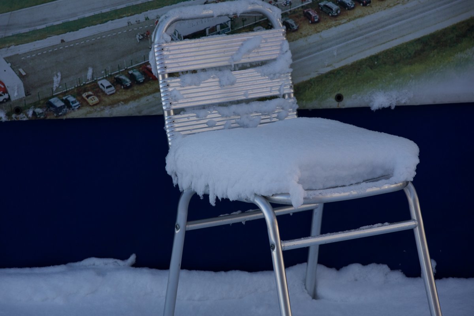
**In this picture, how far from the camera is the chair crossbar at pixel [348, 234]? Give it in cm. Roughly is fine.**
Maybe 170 cm.

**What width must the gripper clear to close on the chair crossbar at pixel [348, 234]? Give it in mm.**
Close to 19 mm.

